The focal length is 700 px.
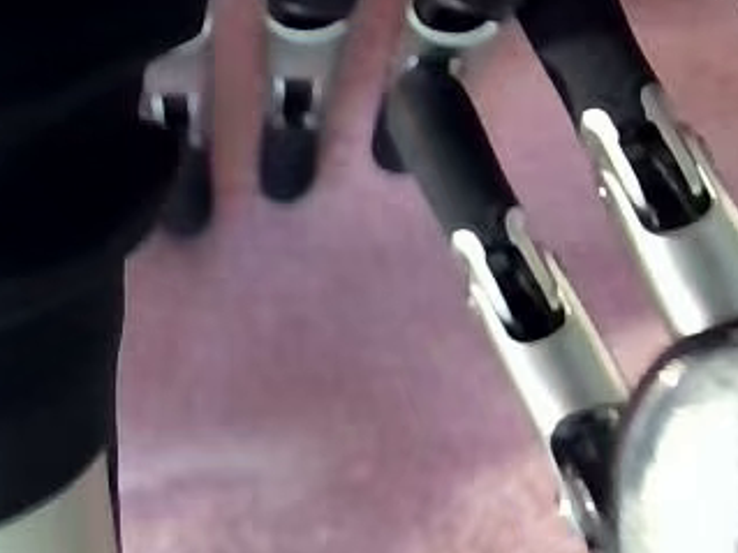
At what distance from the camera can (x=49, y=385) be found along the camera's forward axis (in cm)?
7.6

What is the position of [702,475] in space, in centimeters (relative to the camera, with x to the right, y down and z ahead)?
(4.2, 2.6, 10.1)

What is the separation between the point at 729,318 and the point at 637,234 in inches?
0.74

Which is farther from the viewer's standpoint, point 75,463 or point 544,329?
point 544,329

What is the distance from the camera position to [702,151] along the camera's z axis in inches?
4.86

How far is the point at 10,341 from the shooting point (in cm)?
6.7

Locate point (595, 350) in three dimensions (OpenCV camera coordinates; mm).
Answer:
(36, 12, 126)

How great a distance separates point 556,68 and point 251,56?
0.201 ft

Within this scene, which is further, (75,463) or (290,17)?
(290,17)

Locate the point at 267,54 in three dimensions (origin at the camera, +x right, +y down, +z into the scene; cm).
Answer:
(-2.1, -4.6, 14.3)

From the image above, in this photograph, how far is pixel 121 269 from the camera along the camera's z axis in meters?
0.076

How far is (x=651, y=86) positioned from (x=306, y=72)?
5.9 centimetres

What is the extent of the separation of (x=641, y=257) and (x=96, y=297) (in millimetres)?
90

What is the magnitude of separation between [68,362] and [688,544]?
0.081 metres

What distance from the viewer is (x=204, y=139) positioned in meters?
0.149

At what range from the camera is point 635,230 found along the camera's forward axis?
12.5 centimetres

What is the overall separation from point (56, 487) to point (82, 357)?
0.070 feet

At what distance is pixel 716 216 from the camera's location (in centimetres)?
12.1

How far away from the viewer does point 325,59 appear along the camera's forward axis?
146 mm

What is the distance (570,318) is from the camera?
0.125m
